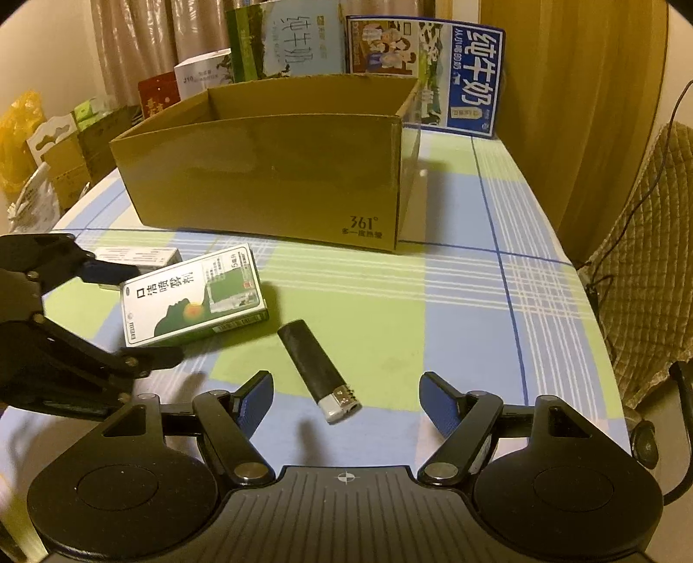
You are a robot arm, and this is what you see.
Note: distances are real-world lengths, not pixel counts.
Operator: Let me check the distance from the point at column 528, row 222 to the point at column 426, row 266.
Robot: 16.2 cm
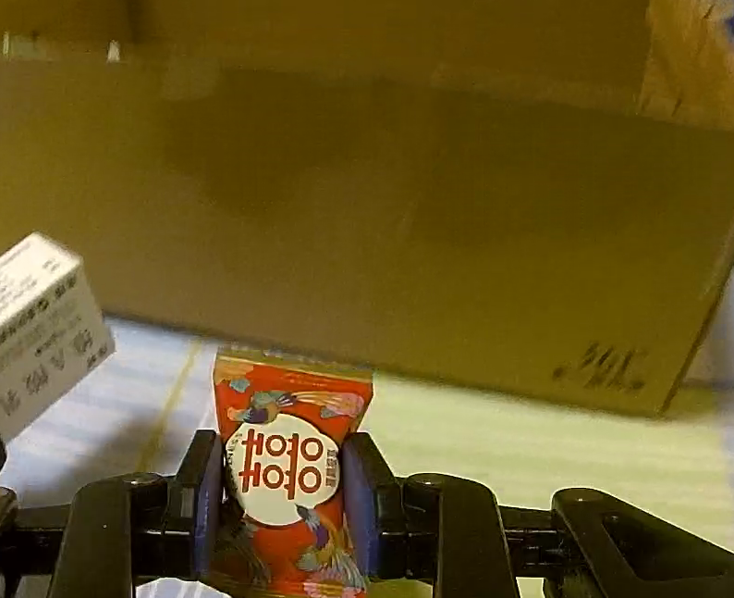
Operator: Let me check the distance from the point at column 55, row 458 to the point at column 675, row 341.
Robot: 23.3 cm
